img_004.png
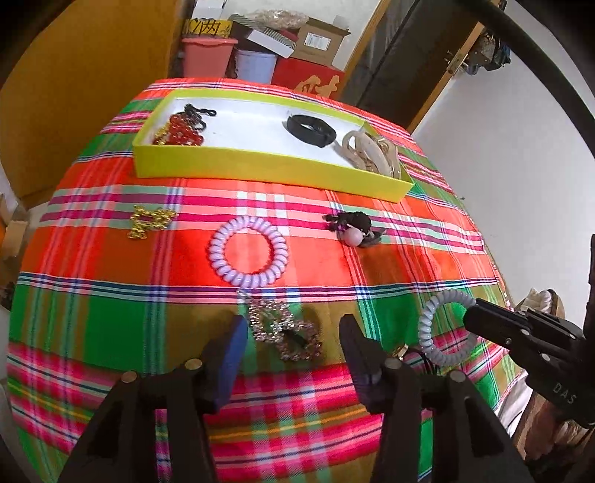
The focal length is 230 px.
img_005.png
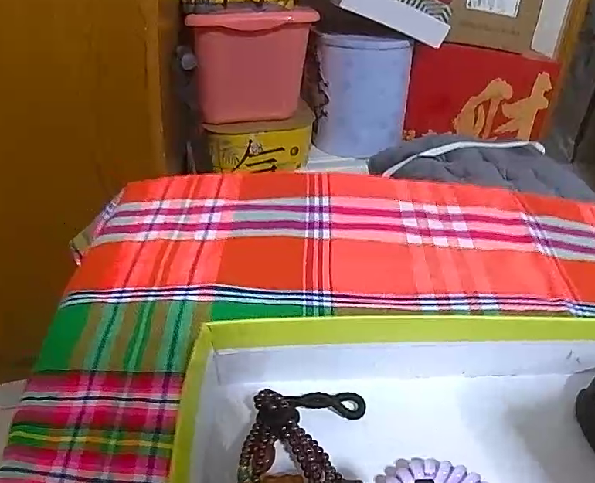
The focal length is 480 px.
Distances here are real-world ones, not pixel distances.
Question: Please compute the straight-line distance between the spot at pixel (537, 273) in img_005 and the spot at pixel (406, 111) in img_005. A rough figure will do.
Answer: 825 millimeters

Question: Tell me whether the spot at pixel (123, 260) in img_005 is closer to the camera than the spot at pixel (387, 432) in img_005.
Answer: No

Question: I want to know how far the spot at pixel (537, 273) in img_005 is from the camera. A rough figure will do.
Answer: 250 millimeters

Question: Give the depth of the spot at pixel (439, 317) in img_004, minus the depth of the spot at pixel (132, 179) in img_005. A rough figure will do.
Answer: -440 millimeters

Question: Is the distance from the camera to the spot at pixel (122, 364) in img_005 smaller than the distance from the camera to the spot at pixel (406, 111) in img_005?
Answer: Yes

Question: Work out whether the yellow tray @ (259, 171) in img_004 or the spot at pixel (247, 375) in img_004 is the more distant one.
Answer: The yellow tray @ (259, 171) in img_004

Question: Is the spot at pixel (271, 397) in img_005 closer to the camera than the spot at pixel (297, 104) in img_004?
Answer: Yes

